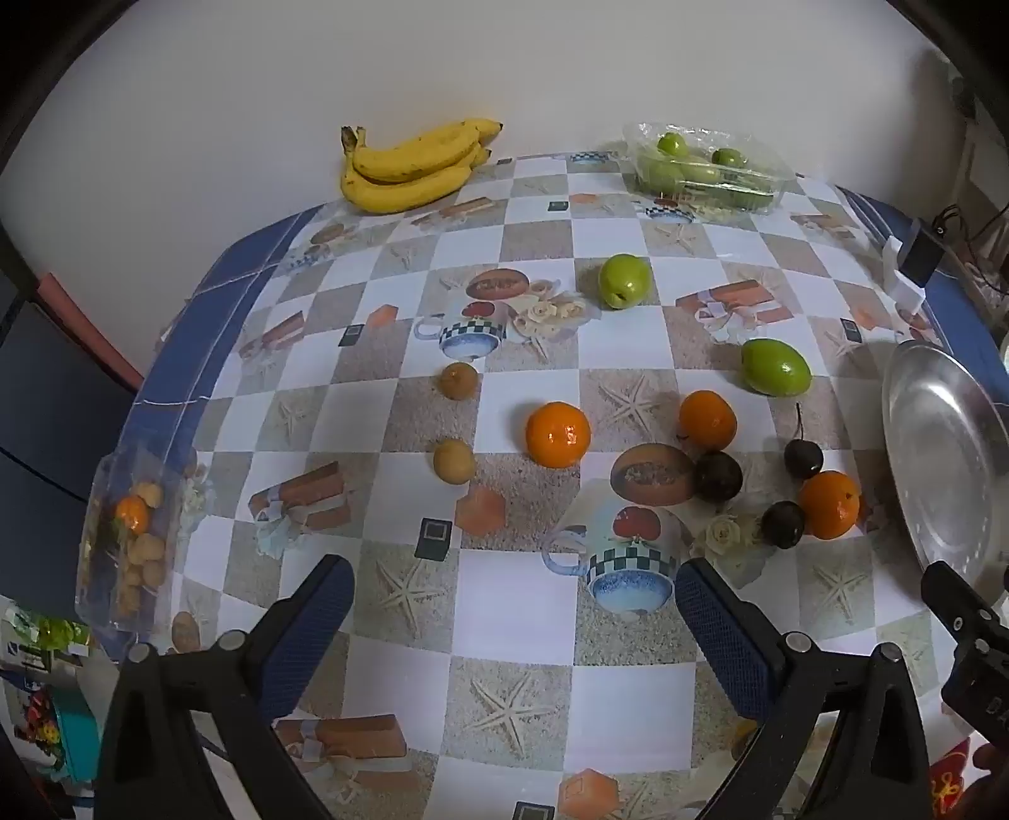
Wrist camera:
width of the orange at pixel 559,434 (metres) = 0.036
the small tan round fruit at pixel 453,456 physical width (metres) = 0.023
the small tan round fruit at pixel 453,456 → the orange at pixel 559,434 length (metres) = 0.062
